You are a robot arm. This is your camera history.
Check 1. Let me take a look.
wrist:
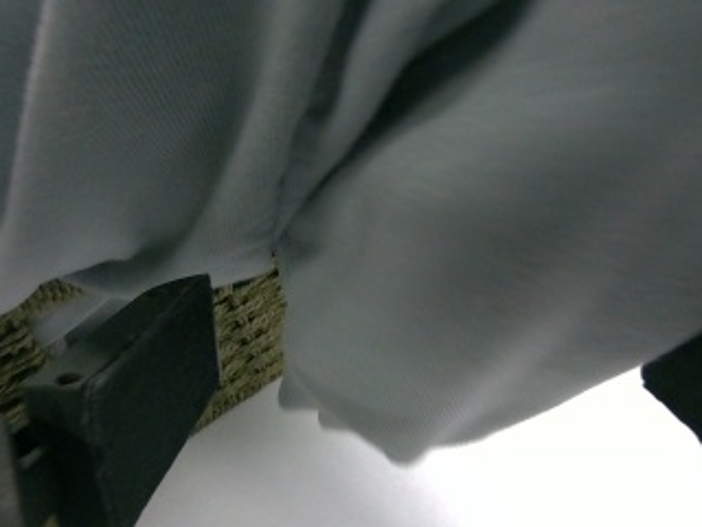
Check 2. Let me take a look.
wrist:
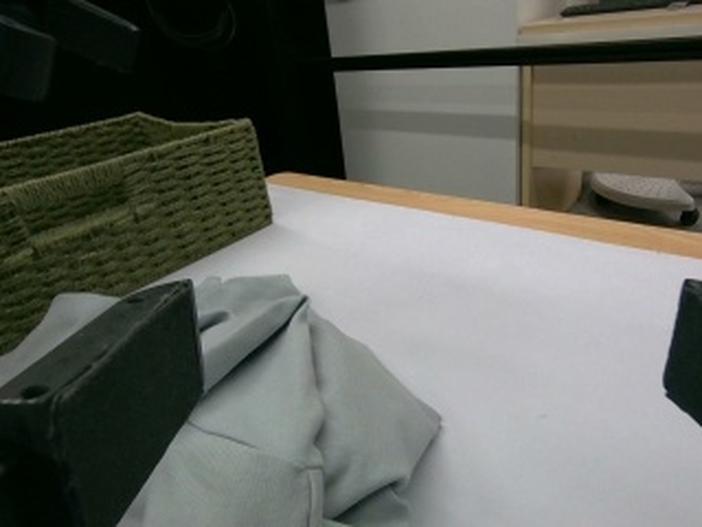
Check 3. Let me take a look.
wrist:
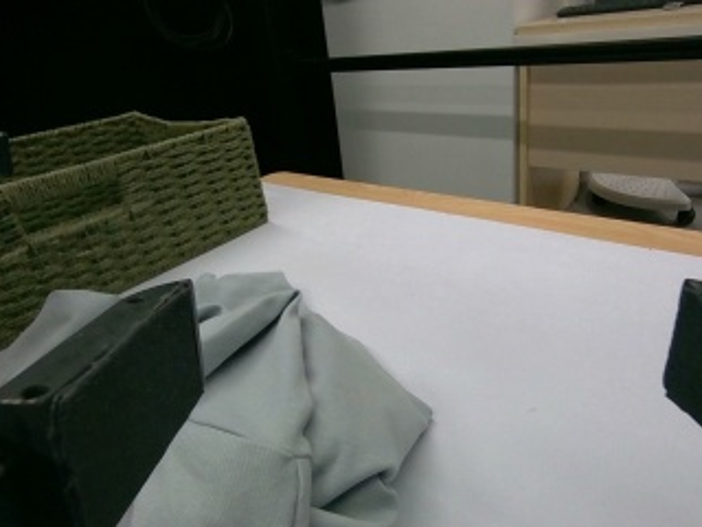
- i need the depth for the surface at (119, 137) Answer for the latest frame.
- That's 65.6 centimetres.
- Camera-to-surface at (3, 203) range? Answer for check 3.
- Somewhere near 37.7 centimetres.
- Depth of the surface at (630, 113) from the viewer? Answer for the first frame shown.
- About 6.0 centimetres.
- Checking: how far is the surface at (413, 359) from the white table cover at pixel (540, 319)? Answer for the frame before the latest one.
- About 9.5 centimetres, straight-line.
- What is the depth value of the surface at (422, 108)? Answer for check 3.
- Roughly 152.4 centimetres from the viewpoint.
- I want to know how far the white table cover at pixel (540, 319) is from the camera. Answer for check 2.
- 32.3 centimetres or so.
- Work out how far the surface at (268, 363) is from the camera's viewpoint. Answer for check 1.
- Close to 27.7 centimetres.
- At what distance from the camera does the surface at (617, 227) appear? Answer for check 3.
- Its depth is about 46.3 centimetres.
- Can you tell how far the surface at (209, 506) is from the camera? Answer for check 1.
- Somewhere near 22.1 centimetres.
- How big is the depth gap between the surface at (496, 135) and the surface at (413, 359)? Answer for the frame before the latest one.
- Looks like 112.3 centimetres.
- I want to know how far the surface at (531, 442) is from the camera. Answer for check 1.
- Around 22.5 centimetres.
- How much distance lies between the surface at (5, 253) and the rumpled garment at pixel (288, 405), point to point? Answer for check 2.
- About 30.9 centimetres apart.
